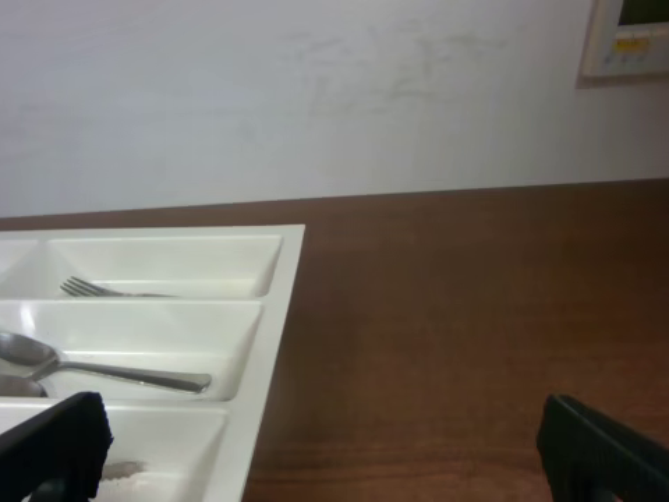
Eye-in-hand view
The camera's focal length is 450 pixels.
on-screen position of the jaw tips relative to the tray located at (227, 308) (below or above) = below
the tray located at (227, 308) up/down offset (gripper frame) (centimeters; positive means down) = 11.2
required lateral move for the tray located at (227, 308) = left
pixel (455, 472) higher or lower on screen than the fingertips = lower
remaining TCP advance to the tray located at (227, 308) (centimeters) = 22.1
